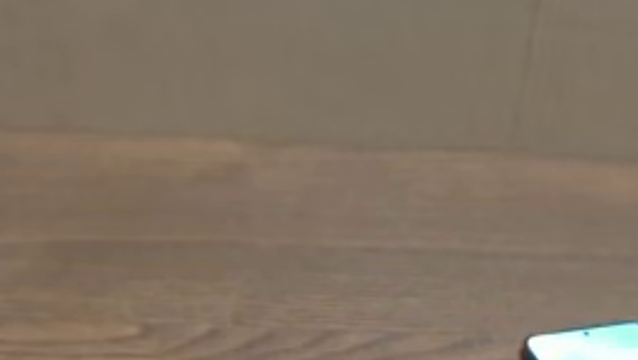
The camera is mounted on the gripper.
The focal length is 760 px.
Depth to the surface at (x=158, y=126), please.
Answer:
Looks like 0.627 m.
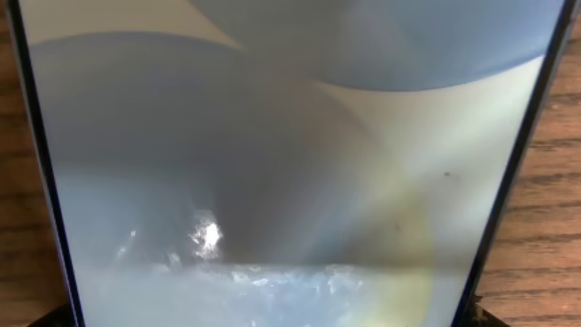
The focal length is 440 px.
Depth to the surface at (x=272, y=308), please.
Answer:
Looks like 0.076 m.
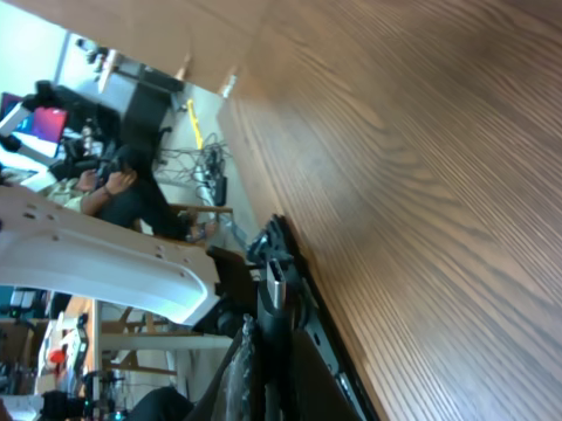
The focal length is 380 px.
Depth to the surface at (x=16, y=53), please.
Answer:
Looks like 3.317 m.
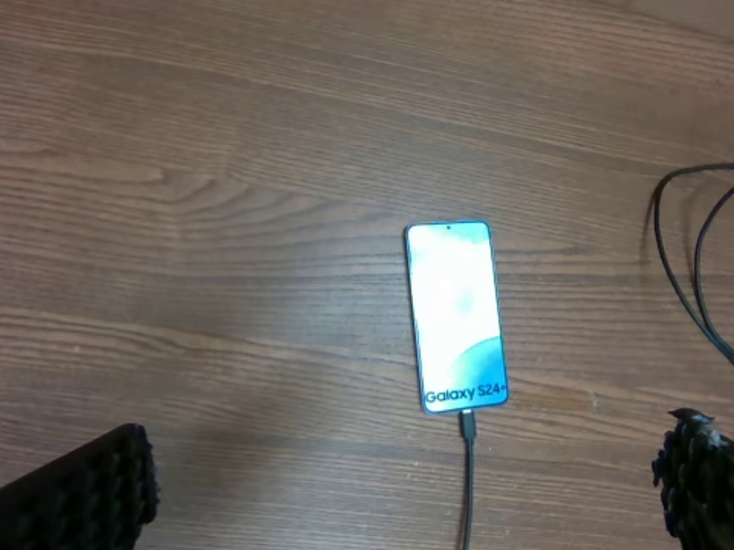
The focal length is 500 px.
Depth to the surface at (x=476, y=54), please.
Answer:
Looks like 0.456 m.
